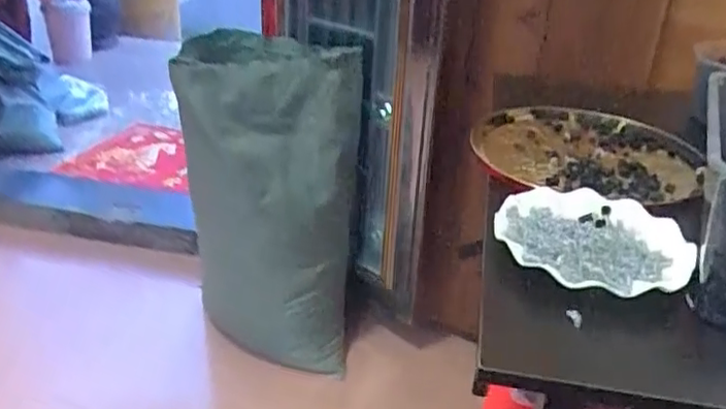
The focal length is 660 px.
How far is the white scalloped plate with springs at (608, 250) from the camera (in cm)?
65.8
